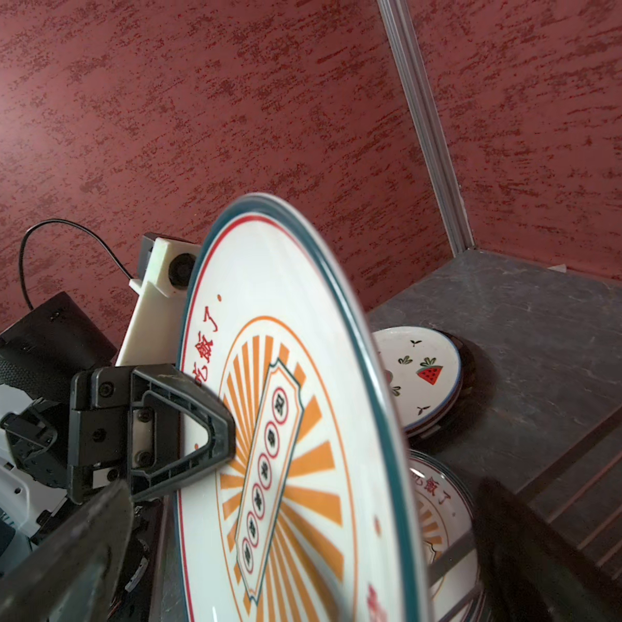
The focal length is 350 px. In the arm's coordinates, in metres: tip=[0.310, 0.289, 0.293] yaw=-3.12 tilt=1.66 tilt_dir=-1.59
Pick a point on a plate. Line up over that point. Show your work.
Plate: at (300, 534)
Spot straight below the gripper: (301, 516)
Offset right in the picture ≈ -0.004 m
Offset up in the picture ≈ 0.002 m
Picture right, in the arm's axes = (cos(yaw), sin(yaw)) = (cos(-3.12), sin(-3.12)) = (-1.000, -0.022)
Picture up, in the arm's axes = (-sin(yaw), cos(yaw)) = (0.022, -1.000)
Move = offset right × picture right + offset up × picture up = -0.004 × (-1.000, -0.022) + 0.002 × (0.022, -1.000) = (0.004, -0.002) m
New position = tip + move = (0.310, 0.289) + (0.004, -0.002) = (0.314, 0.287) m
Length of the move = √(0.004² + (-0.002)²) = 0.004 m
Already lined up (within 0.02 m)? 0.004 < 0.02, so yes
